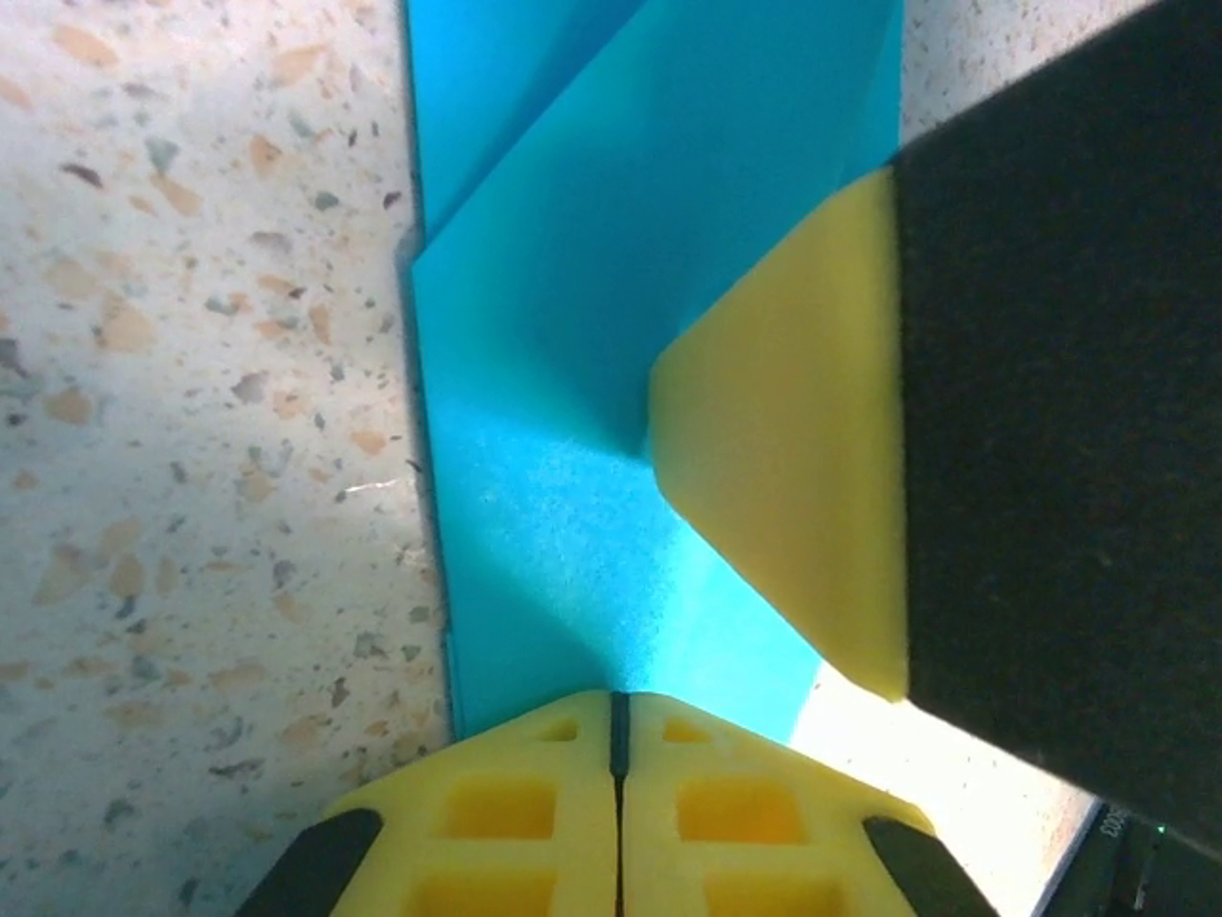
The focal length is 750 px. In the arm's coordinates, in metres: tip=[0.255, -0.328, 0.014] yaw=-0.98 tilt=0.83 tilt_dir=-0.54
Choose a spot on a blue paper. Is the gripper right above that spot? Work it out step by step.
Blue paper: pixel (718, 115)
Going straight down, the gripper lands at: (602, 720)
Error right in the image: about 0.020 m
Error up in the image: about 0.077 m
Image right, in the arm's axes = (cos(yaw), sin(yaw)) = (cos(-0.98), sin(-0.98)) = (0.557, -0.830)
Image up, in the arm's axes = (-sin(yaw), cos(yaw)) = (0.830, 0.557)
Move = error right * image right + error up * image up = 0.020 * (0.557, -0.830) + 0.077 * (0.830, 0.557) = (0.075, 0.026) m
Target = tip + move = (0.255, -0.328) + (0.075, 0.026) = (0.330, -0.302) m
Distance to move = sqrt(0.075^2 + 0.026^2) = 0.079 m
Lined up (within 0.02 m)? 0.079 >= 0.02, so no
